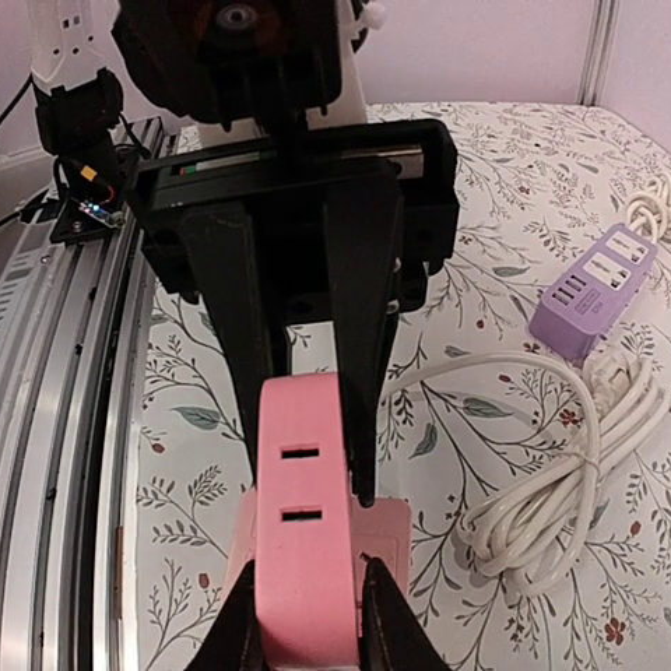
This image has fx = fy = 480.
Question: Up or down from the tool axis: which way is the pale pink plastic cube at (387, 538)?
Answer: Down

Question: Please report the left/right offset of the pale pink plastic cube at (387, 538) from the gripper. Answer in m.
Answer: Right by 0.025 metres

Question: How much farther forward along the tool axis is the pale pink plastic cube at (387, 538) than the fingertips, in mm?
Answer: 39 millimetres

